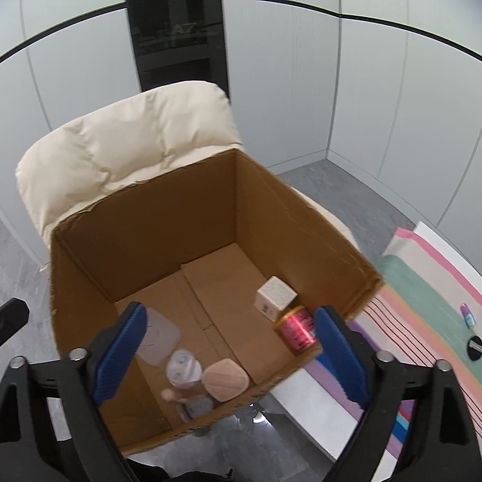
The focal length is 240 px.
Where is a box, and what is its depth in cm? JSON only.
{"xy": [273, 296], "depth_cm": 35.7}
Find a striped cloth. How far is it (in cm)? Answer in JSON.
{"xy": [414, 319], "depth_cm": 30.7}
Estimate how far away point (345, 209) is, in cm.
116.3
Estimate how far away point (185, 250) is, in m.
0.427
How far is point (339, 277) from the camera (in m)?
0.254
